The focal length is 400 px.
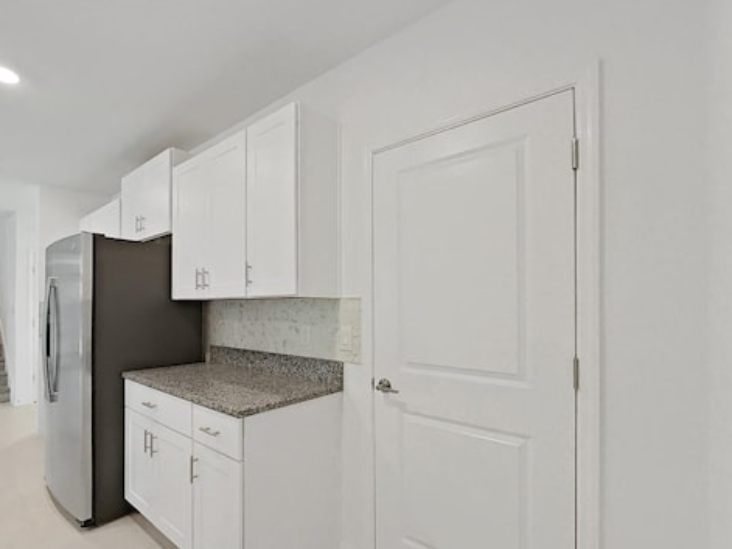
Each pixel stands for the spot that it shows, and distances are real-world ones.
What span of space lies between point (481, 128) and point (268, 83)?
128cm

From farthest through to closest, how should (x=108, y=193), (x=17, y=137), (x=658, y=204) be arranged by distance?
(x=108, y=193)
(x=17, y=137)
(x=658, y=204)

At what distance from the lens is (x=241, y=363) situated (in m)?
2.52

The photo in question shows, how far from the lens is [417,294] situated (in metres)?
1.74

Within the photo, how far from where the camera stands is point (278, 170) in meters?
1.88

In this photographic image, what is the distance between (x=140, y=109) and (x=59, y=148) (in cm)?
112

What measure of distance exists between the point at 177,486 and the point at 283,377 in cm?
76

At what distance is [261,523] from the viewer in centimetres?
153

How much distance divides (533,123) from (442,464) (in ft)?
4.33

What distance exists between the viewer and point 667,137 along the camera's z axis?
50.6 inches

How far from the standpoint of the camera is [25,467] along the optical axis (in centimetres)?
273

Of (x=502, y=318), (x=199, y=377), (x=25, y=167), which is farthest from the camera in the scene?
(x=25, y=167)

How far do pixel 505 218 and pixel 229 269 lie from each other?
1368mm

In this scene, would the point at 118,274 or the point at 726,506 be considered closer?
the point at 726,506

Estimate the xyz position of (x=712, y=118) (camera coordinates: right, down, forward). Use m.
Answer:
(0.88, -0.39, 1.20)

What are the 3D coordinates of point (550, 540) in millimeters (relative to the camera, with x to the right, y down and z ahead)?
(611, 903, 1382)

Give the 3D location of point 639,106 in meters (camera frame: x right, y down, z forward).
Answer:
(0.79, -0.48, 1.33)

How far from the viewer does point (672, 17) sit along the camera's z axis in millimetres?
1306

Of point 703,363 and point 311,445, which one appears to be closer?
point 703,363

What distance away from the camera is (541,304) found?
57.2 inches

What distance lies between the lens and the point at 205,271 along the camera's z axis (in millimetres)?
2229

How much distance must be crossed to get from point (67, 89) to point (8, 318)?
5496mm

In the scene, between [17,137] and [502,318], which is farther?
[17,137]
